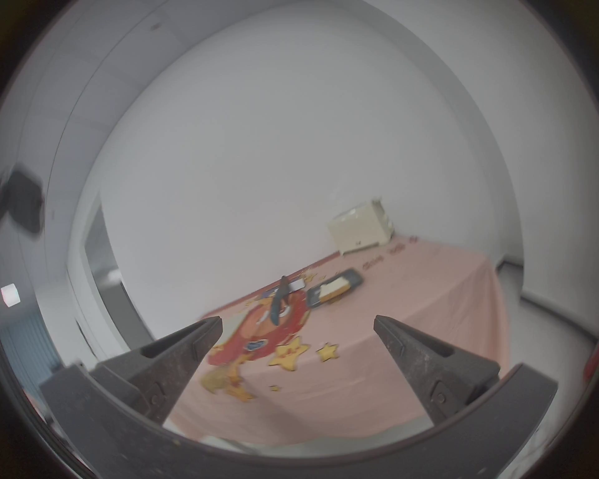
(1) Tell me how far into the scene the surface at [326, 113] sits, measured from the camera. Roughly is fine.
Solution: Around 72 centimetres
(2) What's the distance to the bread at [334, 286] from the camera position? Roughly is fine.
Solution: Around 38 centimetres
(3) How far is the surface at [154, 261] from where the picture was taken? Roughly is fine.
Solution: Around 95 centimetres
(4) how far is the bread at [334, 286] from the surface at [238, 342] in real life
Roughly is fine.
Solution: Around 30 centimetres
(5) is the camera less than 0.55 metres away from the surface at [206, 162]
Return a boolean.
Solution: False
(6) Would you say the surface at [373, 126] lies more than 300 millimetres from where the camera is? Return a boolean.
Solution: True
